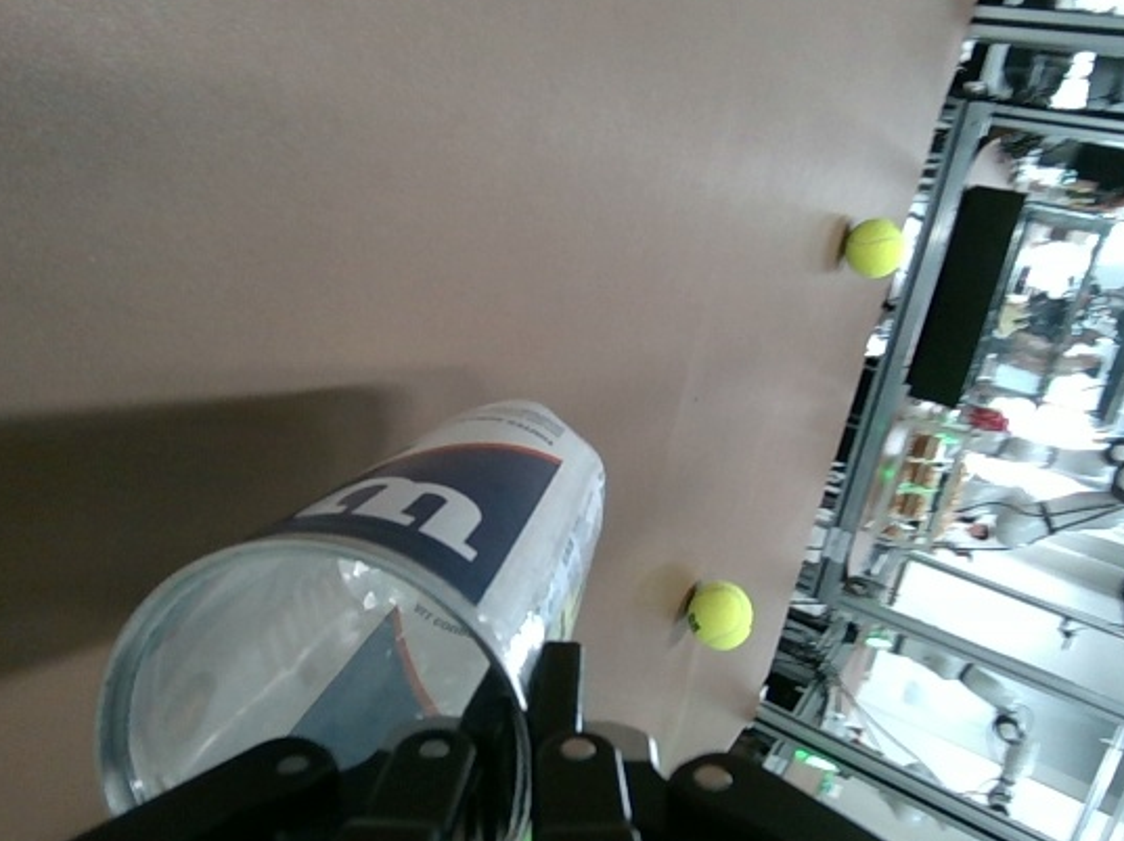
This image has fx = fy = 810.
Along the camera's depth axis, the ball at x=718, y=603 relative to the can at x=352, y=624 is farther.
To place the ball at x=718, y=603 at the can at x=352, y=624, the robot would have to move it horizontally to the left in the image.
